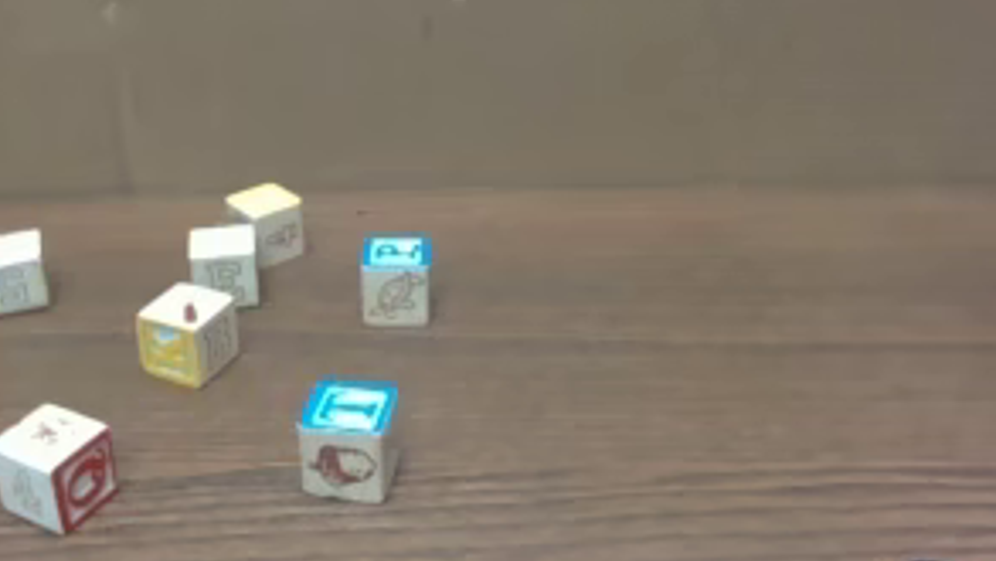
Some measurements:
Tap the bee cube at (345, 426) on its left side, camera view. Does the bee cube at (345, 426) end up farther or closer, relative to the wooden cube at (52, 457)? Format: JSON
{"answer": "farther"}

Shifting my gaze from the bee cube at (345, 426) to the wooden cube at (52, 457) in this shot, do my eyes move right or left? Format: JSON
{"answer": "left"}

